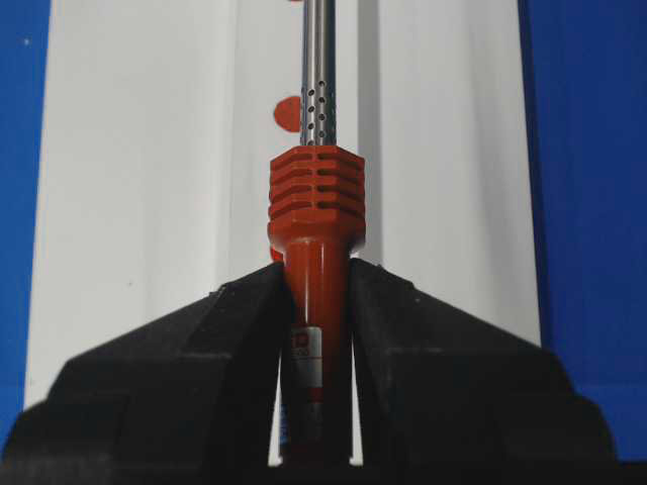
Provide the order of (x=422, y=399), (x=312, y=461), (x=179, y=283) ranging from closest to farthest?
(x=422, y=399)
(x=312, y=461)
(x=179, y=283)

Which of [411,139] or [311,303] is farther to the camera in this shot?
[411,139]

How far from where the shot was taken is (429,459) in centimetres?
6.8

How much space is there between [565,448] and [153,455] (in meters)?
0.043

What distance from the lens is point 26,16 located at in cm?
32.4

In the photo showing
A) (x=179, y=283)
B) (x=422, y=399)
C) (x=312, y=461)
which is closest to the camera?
(x=422, y=399)

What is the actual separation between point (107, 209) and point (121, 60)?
0.075 meters

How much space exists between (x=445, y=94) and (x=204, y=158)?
120mm

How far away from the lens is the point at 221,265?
0.287 m

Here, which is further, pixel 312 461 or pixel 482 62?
pixel 482 62

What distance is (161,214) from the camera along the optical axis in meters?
0.300

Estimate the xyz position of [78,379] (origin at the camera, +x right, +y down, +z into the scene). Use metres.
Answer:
(-0.028, 0.015, 0.077)

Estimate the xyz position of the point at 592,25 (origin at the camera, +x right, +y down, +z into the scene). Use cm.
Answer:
(14.0, -11.6, 33.6)

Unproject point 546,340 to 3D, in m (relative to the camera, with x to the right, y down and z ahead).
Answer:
(0.104, 0.040, 0.300)

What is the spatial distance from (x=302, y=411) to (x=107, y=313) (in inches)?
6.99

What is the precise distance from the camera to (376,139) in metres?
0.313

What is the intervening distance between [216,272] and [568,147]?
0.591ft

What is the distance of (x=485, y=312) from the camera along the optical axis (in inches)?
11.67

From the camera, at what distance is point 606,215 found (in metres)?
0.314

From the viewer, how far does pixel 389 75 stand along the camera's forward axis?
32.2 centimetres

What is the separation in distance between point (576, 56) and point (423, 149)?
0.317ft

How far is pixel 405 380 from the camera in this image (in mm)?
77

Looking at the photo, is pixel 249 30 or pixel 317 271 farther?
pixel 249 30
